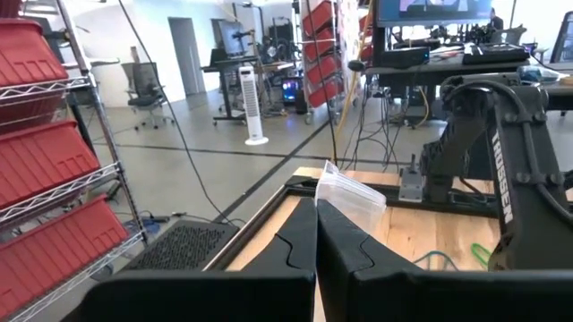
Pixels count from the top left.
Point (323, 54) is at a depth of 366 centimeters.
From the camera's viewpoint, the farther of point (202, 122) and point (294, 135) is point (202, 122).
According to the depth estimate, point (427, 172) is 64 centimeters from the camera.
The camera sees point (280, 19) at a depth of 485 centimeters.
